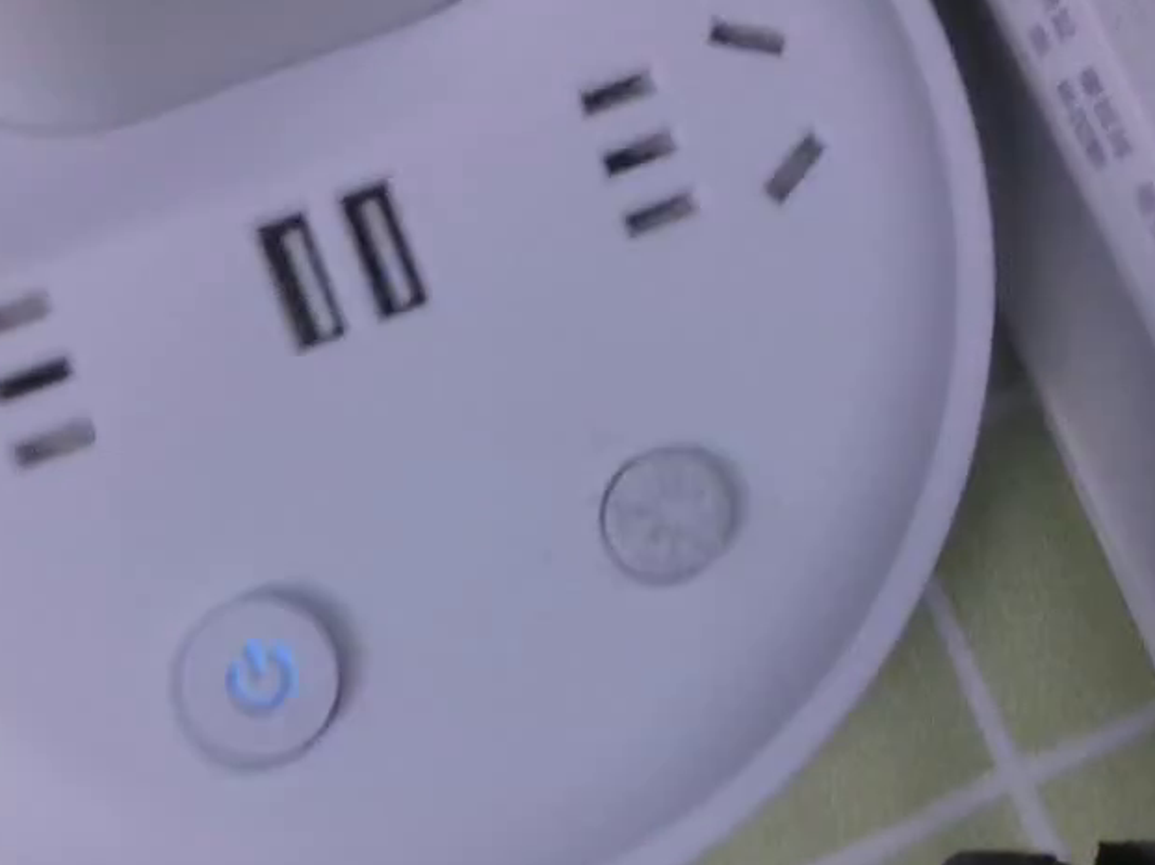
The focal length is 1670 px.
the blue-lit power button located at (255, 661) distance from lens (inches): 6.2
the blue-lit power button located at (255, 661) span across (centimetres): 1.6
